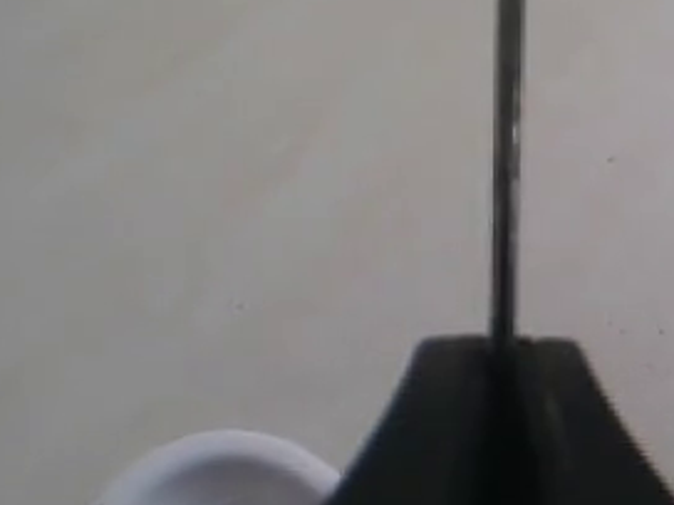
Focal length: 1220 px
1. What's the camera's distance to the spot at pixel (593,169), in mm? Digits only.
334
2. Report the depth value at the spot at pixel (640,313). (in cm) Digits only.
31.3
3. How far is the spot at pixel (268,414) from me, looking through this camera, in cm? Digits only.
29.7
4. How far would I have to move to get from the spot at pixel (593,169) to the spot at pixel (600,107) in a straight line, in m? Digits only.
0.022
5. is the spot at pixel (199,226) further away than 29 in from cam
Nope
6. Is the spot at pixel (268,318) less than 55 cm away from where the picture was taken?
Yep
